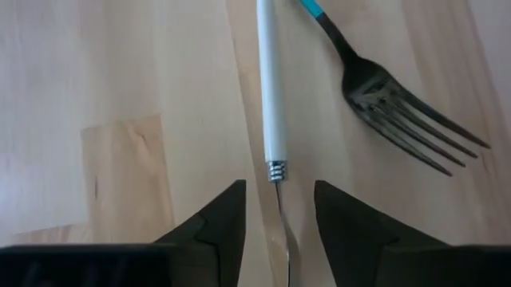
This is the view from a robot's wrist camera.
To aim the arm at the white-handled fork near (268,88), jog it 0.2 inches to the left and 1.5 inches up.
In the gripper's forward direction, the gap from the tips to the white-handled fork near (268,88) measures 1.2 inches.
